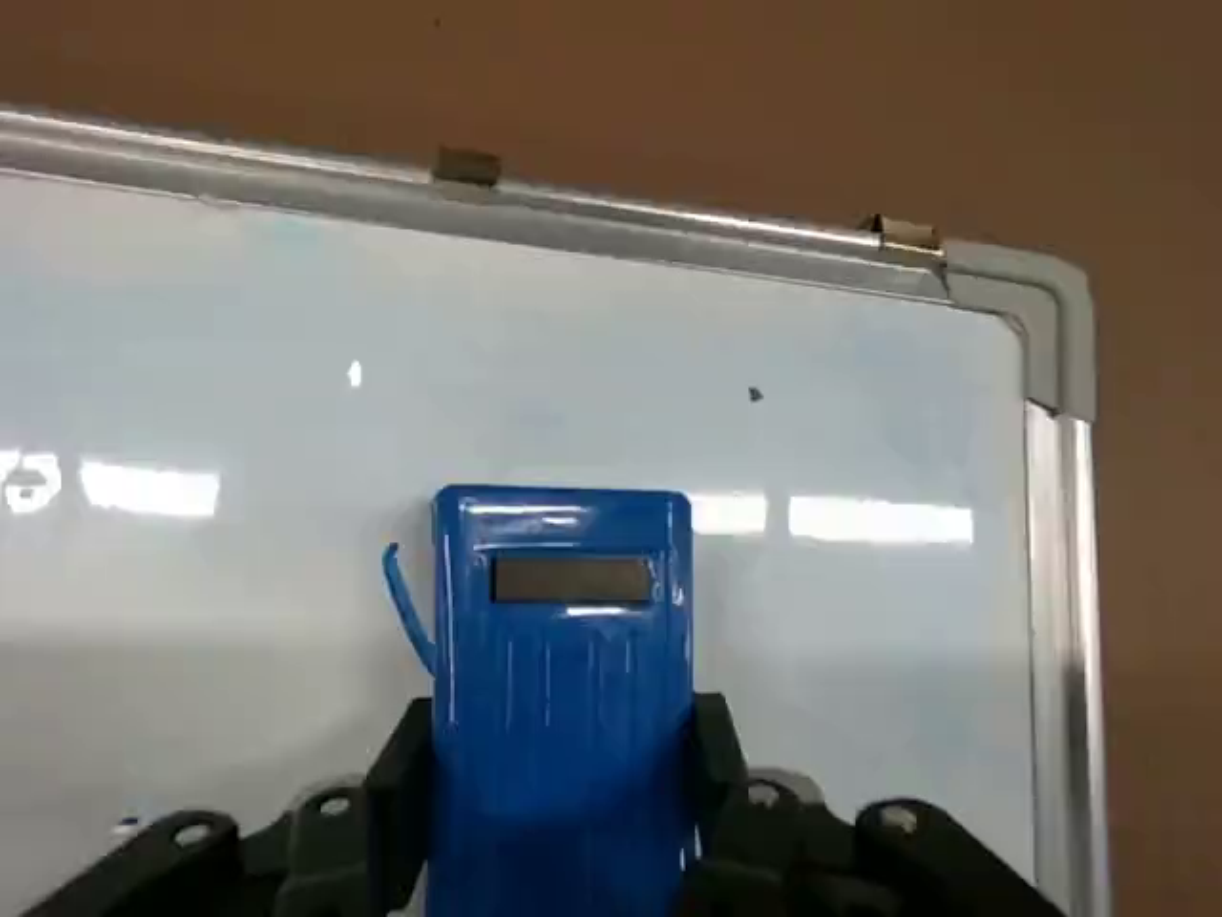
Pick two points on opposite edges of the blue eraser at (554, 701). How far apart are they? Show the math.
True size ≈ 4.7 cm
Edges: (434, 701), (692, 701)
Size in the image = 692 − 434 = 258 px
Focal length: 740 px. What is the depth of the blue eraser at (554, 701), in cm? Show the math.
Distance from the camera = focal length × true size / size in the image = 740 × 4.7 / 258 = 13.5 cm
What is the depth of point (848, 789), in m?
0.175
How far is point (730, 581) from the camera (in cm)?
17.9
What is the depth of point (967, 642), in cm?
18.4
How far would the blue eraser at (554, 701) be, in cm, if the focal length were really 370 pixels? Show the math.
Distance from the camera = focal length × true size / size in the image = 370 × 4.7 / 258 = 6.7 cm
